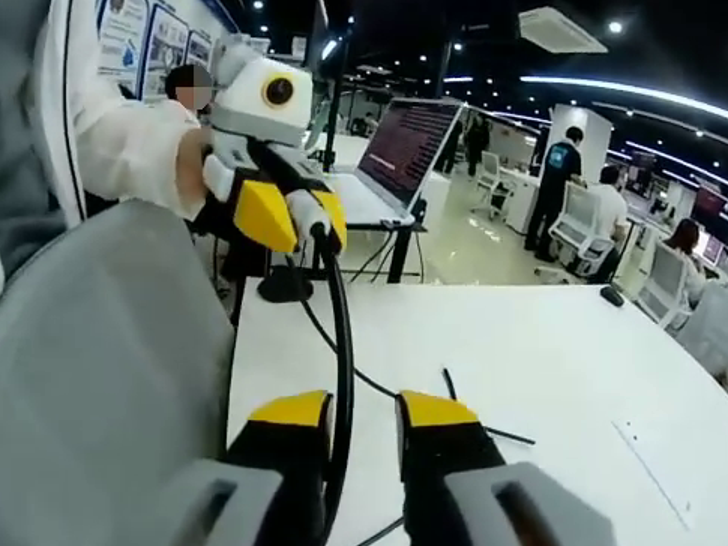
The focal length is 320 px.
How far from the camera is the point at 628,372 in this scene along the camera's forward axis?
19.13 inches

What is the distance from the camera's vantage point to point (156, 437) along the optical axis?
0.746 ft

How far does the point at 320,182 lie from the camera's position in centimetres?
21.0

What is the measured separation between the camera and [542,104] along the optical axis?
4649 millimetres

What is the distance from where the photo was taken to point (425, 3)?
1.427ft

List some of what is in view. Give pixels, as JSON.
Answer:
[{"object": "cable", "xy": [338, 344]}]

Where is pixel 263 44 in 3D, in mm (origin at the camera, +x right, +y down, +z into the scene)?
(-1386, -3055, 3299)

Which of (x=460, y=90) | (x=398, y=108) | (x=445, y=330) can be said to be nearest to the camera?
(x=445, y=330)

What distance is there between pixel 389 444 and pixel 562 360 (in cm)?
39.6

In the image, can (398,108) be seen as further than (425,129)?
Yes

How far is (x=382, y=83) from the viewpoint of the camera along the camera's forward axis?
4.233m

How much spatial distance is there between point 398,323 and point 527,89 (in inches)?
233.18

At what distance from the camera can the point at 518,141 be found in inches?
197.04

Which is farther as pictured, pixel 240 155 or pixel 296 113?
pixel 296 113

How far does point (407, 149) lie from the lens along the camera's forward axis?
0.631m

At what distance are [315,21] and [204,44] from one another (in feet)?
8.728

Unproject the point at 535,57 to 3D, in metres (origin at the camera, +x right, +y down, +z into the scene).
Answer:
(2.552, -3.174, 3.399)

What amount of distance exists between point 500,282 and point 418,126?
2.270 metres
